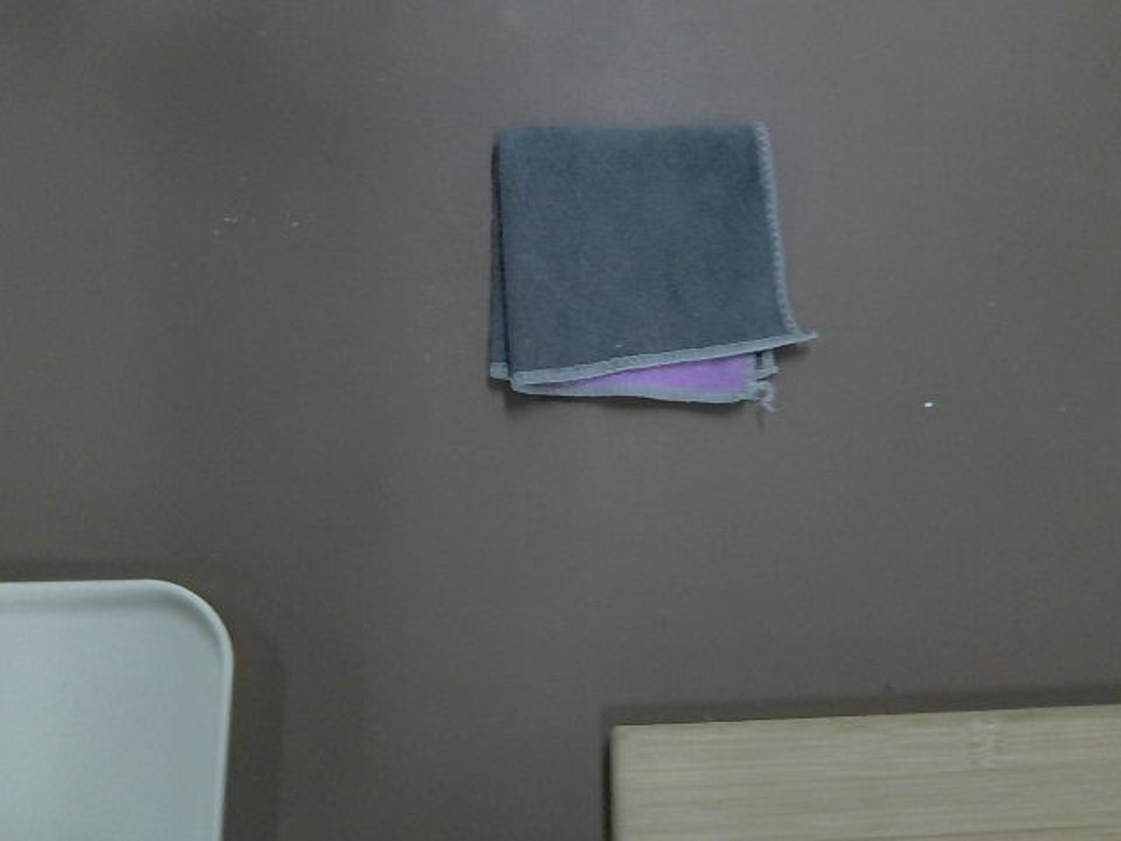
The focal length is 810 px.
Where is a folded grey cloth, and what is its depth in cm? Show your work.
Position in the image: (634, 253)
Edge pixels: (493, 261), (784, 268)
Size in the image = sqrt((784 - 493)^2 + (268 - 261)^2) = 291 px
True size ≈ 12.9 cm
Distance = focal length * true size / size in the image = 810 * 12.9 / 291 = 35.9 cm
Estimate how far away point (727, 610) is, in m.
0.335
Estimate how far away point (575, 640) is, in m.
0.328
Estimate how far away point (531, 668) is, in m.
0.324
